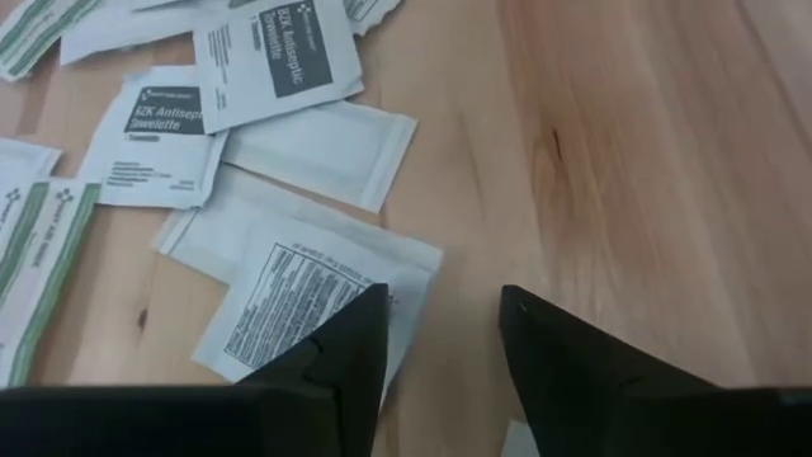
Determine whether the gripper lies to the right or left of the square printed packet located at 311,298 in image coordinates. right
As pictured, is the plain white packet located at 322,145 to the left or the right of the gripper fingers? left
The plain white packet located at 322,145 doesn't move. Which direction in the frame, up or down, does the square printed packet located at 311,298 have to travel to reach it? up
